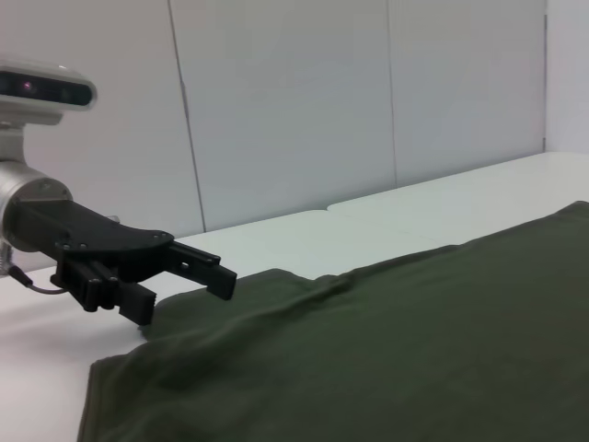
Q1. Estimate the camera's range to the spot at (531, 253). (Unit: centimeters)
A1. 62

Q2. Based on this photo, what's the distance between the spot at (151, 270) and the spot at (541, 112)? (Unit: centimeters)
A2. 103

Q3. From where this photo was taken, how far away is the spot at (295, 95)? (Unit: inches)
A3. 36

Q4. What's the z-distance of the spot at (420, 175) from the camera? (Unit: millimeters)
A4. 1078

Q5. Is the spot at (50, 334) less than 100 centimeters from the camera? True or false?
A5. True

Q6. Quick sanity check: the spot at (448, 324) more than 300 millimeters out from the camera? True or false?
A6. True

